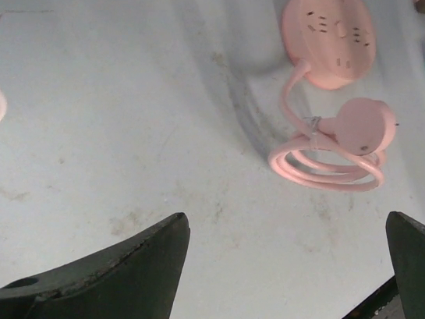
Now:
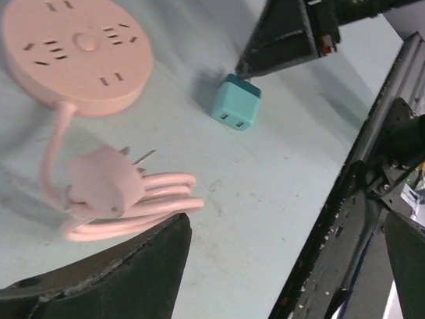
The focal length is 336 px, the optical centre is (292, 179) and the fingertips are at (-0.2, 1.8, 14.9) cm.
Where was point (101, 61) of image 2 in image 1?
[343, 47]
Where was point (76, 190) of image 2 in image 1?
[332, 122]
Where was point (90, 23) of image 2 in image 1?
[348, 18]
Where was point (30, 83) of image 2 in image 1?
[295, 37]
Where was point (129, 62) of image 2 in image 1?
[357, 57]
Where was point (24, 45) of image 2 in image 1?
[308, 11]
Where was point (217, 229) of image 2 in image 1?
[343, 220]
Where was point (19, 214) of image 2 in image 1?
[239, 121]
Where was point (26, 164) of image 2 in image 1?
[259, 89]
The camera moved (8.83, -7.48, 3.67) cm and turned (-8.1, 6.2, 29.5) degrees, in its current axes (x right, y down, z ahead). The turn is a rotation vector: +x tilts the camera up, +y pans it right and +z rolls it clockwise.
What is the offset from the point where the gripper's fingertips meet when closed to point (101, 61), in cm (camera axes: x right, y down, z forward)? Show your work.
In image 1: (343, 47)
Lens distortion: small
Without the rotation = (343, 47) rotated by (8.1, -6.2, -29.5) degrees = (221, -9)
Shift in x = 221 - 101 = 120 px
Pixels from centre = 221 - 292 = -71 px
Depth = (focal length * move right - pixels from centre * move ahead) / shift = (336 * 8.83 - (-71) * 3.67) / 120 = (2966.88 - (-260.57)) / 120 = 3227.45 / 120 = 26.9 cm
Right of the camera ~ -15.4 cm
Down from the camera ~ -9.6 cm
From the fingertips = (right, down, depth) - fingertips = (-15.4, -9.6, 26.9) - (-0.2, 1.8, 14.9) = (-15.2, -11.4, 12.0) cm
Between the fingers? no
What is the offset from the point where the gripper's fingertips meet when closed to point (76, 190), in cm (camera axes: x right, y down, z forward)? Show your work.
In image 1: (332, 122)
Lens distortion: small
Without the rotation = (332, 122) rotated by (8.1, -6.2, -29.5) degrees = (251, 70)
Shift in x = 251 - 76 = 175 px
Pixels from centre = 251 - 292 = -41 px
Depth = (focal length * move right - pixels from centre * move ahead) / shift = (336 * 8.83 - (-41) * 3.67) / 175 = (2966.88 - (-150.47)) / 175 = 3117.35 / 175 = 17.8 cm
Right of the camera ~ -11.6 cm
Down from the camera ~ 0.6 cm
From the fingertips = (right, down, depth) - fingertips = (-11.6, 0.6, 17.8) - (-0.2, 1.8, 14.9) = (-11.4, -1.2, 2.9) cm
Between the fingers? no
